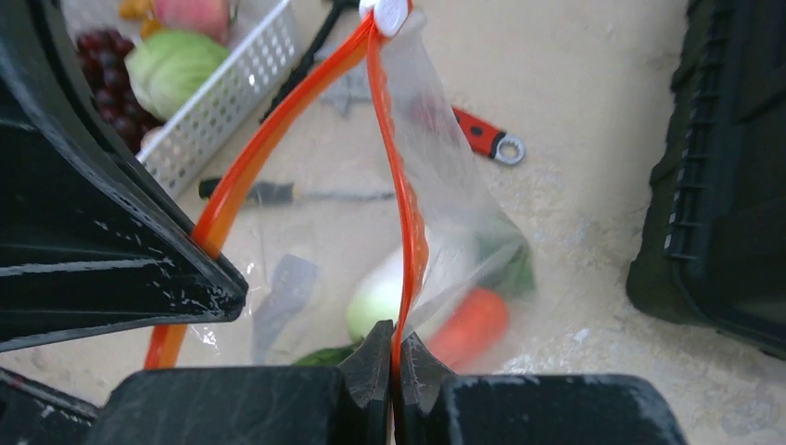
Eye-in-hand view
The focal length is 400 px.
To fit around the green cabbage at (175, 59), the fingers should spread 8.7 cm.
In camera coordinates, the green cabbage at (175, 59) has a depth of 37.1 cm.
